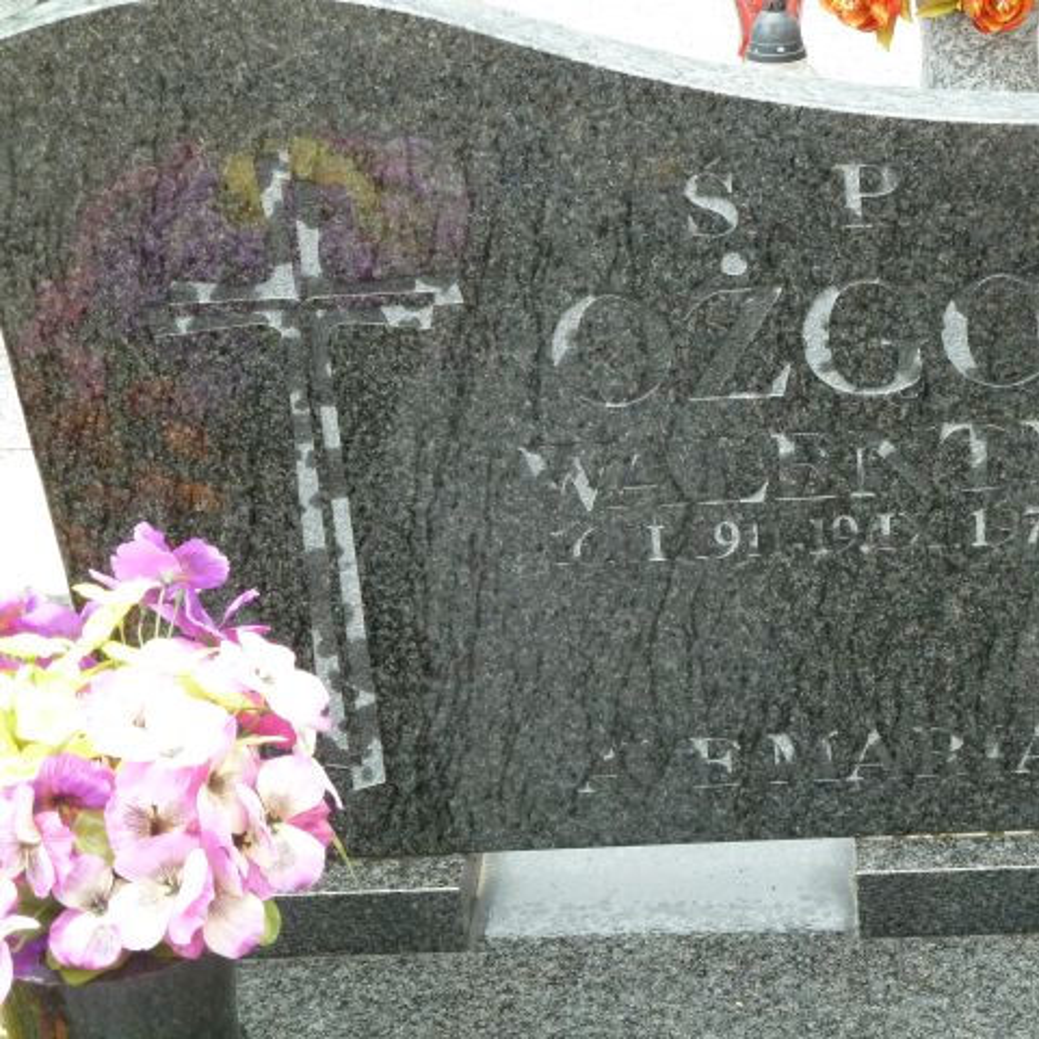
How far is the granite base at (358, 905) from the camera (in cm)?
271.1
